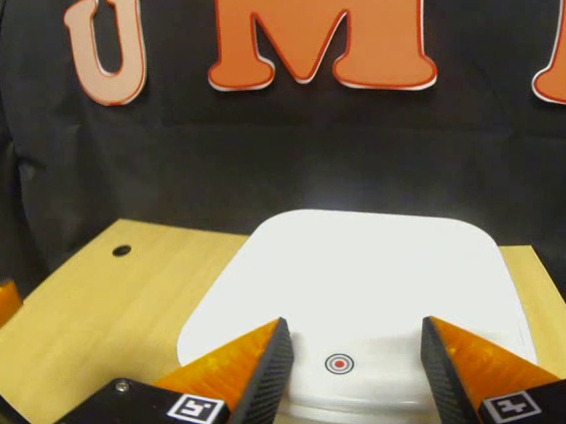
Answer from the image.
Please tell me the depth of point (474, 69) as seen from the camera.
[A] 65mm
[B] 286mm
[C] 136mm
[B] 286mm
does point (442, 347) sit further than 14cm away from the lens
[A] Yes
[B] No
[B] No
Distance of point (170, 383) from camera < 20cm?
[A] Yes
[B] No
[A] Yes
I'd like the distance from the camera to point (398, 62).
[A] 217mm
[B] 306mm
[B] 306mm
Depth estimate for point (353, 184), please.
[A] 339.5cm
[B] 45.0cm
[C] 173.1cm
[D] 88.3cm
[B] 45.0cm
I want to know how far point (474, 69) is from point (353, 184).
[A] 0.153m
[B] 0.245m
[B] 0.245m
